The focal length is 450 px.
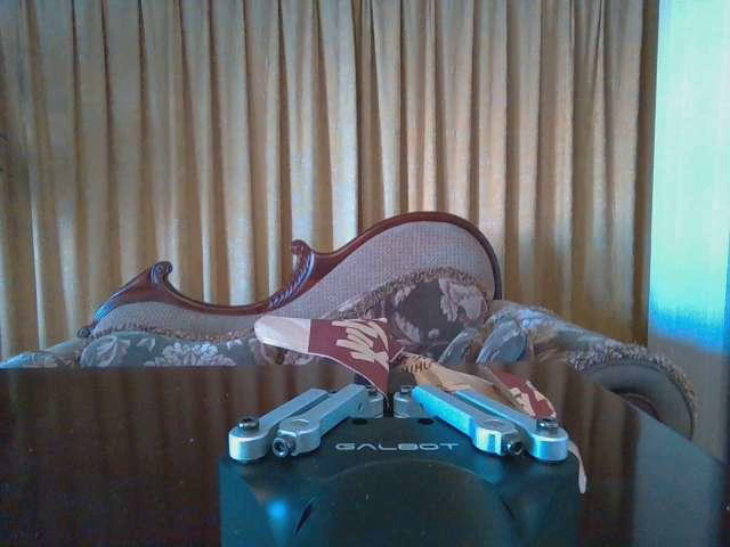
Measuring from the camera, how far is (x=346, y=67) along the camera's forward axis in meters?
2.23

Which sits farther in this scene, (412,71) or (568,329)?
(412,71)

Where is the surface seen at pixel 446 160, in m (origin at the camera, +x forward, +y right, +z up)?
(2.333, 0.454, 0.610)

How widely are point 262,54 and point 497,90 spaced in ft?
3.98

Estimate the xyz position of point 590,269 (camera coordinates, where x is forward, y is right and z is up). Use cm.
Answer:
(237.2, 123.2, 3.7)

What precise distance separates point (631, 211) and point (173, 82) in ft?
8.03

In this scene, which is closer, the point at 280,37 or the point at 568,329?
the point at 568,329

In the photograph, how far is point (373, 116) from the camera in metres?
2.29

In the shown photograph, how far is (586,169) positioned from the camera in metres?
2.33

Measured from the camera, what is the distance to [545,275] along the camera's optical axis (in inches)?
93.60

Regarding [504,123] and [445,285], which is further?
[504,123]

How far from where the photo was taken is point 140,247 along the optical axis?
2307mm

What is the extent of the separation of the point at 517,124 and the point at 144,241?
2.03 m

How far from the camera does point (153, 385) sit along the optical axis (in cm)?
55.1

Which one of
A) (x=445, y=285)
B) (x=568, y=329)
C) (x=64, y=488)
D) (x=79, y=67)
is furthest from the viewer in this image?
(x=79, y=67)

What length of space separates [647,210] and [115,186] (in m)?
2.75

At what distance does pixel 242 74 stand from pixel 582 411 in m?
2.27

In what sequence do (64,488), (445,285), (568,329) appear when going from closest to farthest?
1. (64,488)
2. (568,329)
3. (445,285)

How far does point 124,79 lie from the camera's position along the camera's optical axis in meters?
2.23

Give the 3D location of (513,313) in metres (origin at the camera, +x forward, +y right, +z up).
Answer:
(1.484, 0.513, -0.125)

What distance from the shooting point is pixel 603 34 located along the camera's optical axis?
2.28 meters

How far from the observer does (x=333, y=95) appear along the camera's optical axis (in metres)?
2.25

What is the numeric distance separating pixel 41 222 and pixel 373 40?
6.383 feet
